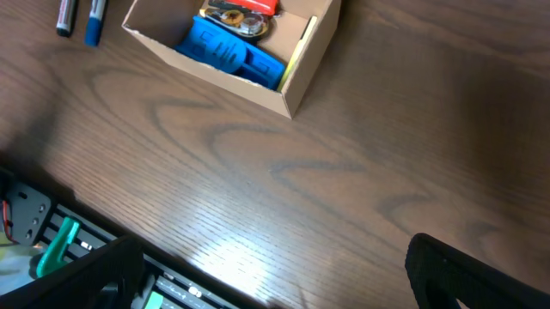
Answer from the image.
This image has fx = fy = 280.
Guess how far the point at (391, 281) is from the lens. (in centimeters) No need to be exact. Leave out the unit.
32
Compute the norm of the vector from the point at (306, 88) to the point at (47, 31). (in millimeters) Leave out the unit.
406
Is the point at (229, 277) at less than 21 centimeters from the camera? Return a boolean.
False
